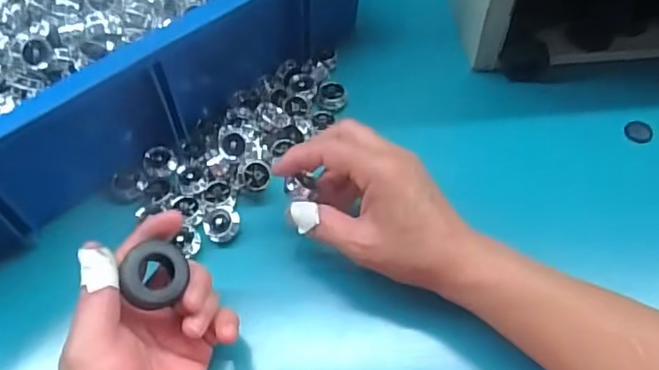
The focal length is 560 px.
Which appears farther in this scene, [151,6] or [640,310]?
[151,6]

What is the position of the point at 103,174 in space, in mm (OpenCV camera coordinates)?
(-167, -8, 415)

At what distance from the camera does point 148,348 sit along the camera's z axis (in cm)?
32.7

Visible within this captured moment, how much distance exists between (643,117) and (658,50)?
0.217 ft

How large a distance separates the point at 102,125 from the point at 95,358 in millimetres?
162

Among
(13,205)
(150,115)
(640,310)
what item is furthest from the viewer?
(150,115)

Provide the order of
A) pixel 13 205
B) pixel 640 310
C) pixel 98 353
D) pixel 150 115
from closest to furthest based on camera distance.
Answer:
1. pixel 98 353
2. pixel 640 310
3. pixel 13 205
4. pixel 150 115

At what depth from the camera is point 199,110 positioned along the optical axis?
461 mm

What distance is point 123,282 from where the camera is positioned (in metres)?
0.31

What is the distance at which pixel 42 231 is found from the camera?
40.1 centimetres

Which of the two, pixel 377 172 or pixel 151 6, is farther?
pixel 151 6

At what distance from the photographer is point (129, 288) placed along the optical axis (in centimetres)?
30.7

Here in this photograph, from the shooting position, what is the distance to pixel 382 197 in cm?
33.3

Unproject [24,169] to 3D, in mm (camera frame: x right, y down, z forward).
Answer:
(-191, -10, 352)

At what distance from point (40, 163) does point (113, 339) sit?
13.7cm

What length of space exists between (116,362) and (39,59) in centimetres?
21.0

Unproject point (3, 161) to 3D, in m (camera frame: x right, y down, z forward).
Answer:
(-0.193, -0.014, 0.333)

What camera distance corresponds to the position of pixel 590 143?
1.901 feet

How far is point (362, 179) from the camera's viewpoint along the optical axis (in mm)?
342

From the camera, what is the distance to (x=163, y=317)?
33.6cm

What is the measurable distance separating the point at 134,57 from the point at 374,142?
16.1 centimetres

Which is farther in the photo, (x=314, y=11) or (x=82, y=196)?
(x=314, y=11)
